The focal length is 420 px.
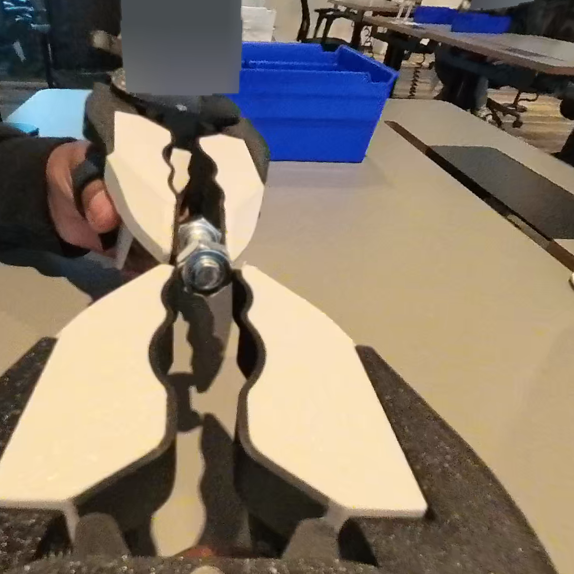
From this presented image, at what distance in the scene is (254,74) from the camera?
455 mm

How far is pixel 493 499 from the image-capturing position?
69 millimetres

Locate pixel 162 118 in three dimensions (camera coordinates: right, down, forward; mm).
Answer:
(-66, -87, 212)

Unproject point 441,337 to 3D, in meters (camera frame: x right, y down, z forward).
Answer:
(0.095, 0.033, 0.301)

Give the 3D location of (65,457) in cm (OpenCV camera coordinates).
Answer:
(-3.5, 2.7, 6.1)

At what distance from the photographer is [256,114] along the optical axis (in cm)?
48.5

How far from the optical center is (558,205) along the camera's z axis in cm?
51.3

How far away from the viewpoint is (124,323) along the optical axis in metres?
0.091

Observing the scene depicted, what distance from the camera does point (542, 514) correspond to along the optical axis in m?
0.211

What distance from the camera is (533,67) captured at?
2.157 metres

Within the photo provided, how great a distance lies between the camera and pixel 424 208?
468mm

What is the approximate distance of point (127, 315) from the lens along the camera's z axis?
0.094m
